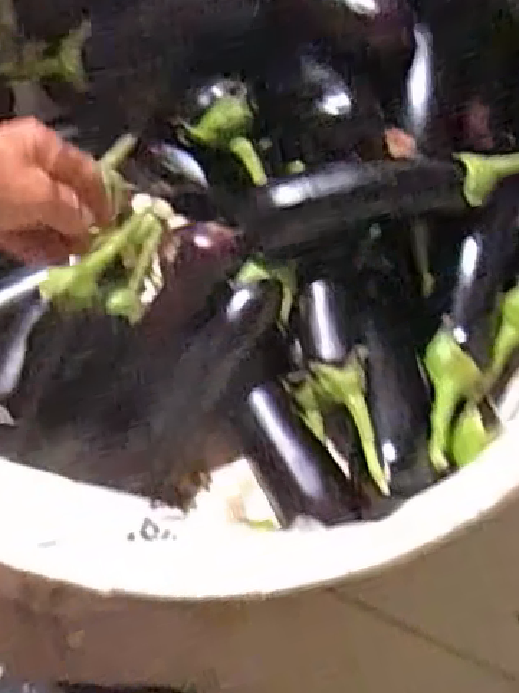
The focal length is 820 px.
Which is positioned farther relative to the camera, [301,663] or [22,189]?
[301,663]

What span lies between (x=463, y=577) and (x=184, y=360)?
25.9 centimetres

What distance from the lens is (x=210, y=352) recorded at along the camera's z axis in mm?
612

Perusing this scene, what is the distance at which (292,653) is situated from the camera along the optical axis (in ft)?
1.975

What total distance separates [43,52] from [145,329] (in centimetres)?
26.1

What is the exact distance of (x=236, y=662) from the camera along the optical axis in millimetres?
600

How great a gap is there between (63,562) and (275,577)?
0.346ft

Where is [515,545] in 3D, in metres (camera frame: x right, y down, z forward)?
(0.188, 0.146, 0.612)

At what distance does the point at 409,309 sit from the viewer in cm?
63.8

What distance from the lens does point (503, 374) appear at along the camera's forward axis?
592 millimetres

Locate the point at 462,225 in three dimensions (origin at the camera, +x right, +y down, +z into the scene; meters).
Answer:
(0.151, -0.091, 0.614)

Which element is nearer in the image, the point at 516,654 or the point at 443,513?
the point at 443,513

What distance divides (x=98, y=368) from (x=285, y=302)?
0.482 ft

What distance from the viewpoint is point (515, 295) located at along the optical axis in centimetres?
61.0

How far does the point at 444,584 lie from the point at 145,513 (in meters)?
0.270

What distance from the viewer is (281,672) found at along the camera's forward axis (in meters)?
0.597

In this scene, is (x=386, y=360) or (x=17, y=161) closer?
(x=17, y=161)

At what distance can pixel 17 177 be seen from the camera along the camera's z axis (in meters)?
0.435

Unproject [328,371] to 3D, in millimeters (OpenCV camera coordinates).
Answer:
(49, 18, 582)

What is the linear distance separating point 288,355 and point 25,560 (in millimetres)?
265
